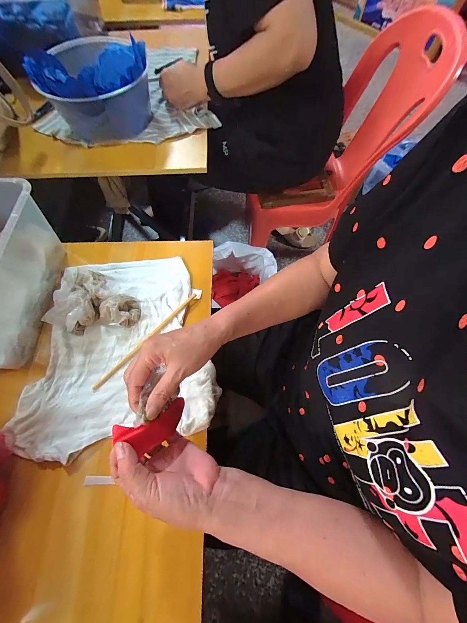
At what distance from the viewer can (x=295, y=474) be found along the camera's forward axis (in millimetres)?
384

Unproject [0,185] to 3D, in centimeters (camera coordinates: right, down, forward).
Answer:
(-37.8, -20.4, 41.0)

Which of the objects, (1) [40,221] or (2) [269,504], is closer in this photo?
(2) [269,504]

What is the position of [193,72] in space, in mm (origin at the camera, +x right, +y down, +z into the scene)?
(-83, -495, 524)

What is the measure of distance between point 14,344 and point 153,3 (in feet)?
4.089

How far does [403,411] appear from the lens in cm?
20.2

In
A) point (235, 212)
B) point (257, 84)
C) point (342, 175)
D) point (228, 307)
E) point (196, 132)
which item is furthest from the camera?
point (235, 212)

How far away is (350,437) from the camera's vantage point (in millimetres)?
245

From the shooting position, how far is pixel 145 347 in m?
0.285

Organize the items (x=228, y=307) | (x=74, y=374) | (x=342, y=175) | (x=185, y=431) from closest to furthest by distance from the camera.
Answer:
(x=228, y=307)
(x=185, y=431)
(x=74, y=374)
(x=342, y=175)

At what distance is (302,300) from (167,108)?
0.586 metres

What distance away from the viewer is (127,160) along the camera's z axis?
22.99 inches

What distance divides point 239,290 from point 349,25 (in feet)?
7.322

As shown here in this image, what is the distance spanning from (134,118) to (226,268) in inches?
20.37

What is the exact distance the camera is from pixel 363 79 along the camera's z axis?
69.7 cm

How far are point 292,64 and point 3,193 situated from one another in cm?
55.7

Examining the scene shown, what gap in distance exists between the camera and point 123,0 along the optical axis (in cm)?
92.7

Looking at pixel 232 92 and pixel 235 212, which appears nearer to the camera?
pixel 232 92

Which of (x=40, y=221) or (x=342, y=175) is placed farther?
(x=342, y=175)

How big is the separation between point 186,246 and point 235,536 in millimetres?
448

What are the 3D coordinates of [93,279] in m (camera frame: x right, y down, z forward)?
(-0.250, -0.057, 0.454)

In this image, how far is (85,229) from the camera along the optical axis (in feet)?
3.561

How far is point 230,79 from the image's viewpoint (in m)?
0.496
